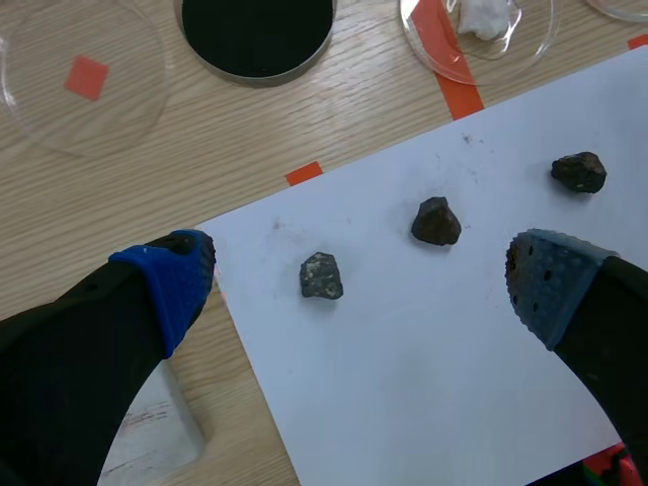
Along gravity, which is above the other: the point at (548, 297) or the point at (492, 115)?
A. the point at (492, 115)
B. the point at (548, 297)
B

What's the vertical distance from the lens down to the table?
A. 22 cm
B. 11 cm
A

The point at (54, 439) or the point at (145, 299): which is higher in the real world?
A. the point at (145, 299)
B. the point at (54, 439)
B

